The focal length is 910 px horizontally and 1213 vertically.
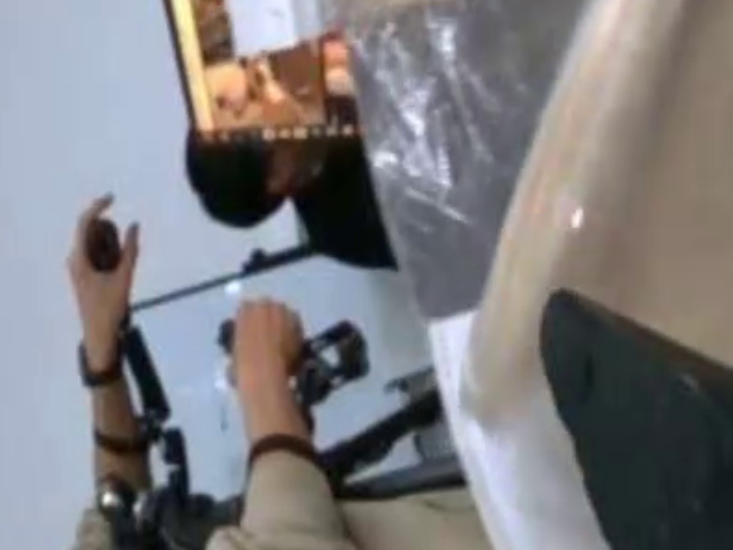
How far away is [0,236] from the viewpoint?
308.2 centimetres

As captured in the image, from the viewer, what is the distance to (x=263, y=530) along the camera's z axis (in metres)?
0.89

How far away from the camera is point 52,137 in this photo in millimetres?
3200

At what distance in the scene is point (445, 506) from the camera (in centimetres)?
97.3
